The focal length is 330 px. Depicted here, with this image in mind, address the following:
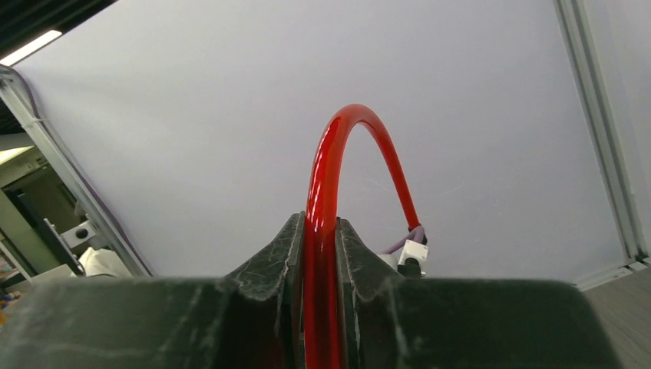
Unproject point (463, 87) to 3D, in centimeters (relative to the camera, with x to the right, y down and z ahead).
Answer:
(27.0, -19.5, 65.7)

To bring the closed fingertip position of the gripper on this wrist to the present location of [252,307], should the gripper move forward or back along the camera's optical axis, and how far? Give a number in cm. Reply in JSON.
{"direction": "back", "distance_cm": 10.6}

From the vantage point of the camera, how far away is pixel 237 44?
64.2cm

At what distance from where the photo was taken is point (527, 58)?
0.638m

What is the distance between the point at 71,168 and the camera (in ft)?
2.325

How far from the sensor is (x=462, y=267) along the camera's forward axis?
768 mm

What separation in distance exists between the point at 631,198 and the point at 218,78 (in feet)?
2.908

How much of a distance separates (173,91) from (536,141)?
0.754 metres

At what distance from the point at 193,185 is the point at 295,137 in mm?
250

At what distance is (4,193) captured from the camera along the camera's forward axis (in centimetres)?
345.1

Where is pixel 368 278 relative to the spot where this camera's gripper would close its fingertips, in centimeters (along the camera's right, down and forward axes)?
(1.3, 0.6, -6.8)

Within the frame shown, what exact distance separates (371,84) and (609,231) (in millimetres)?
625

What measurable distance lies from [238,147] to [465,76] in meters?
0.481

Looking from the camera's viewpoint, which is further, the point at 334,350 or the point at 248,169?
the point at 248,169

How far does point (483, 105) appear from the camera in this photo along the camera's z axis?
666mm

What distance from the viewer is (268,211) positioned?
73.7 cm

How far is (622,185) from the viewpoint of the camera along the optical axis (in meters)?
0.682

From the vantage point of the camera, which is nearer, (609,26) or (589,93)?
(609,26)

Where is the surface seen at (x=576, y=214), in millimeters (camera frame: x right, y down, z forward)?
(550, 65, 727)

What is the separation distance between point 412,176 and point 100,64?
675 mm

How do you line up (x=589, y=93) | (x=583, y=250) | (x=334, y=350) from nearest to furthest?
(x=334, y=350) → (x=589, y=93) → (x=583, y=250)

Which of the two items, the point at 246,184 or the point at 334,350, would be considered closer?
the point at 334,350

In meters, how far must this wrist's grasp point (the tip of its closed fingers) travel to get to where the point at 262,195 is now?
0.595

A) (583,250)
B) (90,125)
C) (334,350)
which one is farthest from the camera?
(583,250)

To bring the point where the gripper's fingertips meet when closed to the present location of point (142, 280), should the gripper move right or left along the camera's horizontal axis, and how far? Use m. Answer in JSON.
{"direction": "left", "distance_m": 0.016}

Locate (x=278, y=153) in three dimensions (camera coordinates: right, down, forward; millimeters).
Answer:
(-104, -68, 701)

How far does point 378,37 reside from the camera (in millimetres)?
634
